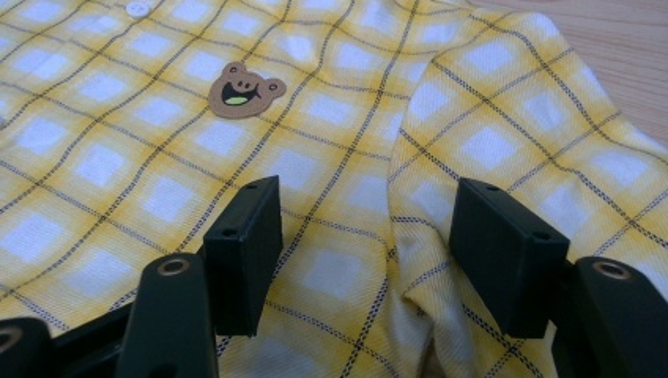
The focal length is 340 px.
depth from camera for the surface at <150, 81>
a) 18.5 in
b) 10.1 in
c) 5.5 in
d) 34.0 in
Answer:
c)
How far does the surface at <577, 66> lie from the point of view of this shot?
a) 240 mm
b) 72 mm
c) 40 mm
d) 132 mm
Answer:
d)
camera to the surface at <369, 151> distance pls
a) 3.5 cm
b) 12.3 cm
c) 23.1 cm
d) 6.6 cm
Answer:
b)
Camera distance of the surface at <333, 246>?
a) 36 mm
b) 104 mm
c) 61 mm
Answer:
b)
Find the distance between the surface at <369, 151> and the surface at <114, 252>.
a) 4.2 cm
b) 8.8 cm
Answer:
b)
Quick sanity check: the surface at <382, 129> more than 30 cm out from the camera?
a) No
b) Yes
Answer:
a)
